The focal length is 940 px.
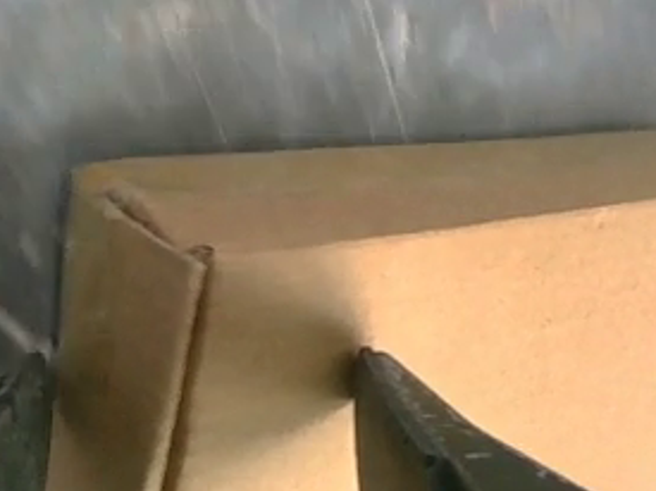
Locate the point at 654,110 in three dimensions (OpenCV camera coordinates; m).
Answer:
(0.087, -0.036, 0.263)

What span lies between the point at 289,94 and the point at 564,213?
2.25 inches

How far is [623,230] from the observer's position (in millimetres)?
200

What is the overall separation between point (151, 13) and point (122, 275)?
0.042 meters

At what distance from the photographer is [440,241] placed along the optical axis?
15.8cm

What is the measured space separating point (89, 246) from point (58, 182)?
0.041 feet

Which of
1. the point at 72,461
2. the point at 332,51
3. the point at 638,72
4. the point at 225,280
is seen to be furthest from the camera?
the point at 638,72

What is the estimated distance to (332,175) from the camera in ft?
0.544

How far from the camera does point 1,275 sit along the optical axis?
14.0 centimetres

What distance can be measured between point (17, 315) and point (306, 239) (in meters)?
0.048

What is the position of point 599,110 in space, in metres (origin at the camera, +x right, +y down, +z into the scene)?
(0.067, -0.034, 0.243)

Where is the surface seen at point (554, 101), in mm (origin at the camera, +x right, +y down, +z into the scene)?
(53, -34, 229)

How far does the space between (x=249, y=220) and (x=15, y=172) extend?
0.036 metres

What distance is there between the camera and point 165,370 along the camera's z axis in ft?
0.425

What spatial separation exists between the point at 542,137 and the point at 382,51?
63 millimetres

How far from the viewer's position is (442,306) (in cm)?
16.5

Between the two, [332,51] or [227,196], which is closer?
[227,196]

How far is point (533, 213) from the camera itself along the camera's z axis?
7.01 inches

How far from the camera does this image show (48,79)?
13.5cm

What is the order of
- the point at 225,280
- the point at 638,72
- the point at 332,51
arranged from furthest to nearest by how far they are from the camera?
the point at 638,72
the point at 332,51
the point at 225,280

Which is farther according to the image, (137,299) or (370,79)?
(370,79)

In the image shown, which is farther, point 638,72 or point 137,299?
point 638,72

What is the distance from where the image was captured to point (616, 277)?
0.674 ft
